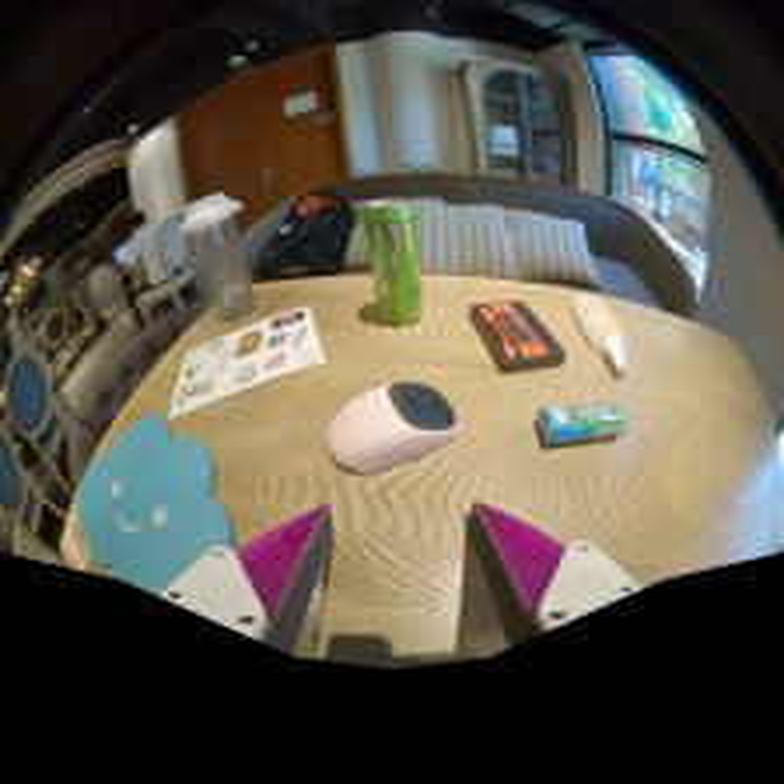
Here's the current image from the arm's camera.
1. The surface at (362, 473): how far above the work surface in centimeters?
It's 0.0 centimetres up.
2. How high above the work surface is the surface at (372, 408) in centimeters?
It's 3.4 centimetres up.
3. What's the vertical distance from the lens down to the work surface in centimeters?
It's 20.7 centimetres up.
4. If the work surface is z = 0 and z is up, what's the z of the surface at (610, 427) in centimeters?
Its height is 1.8 centimetres.
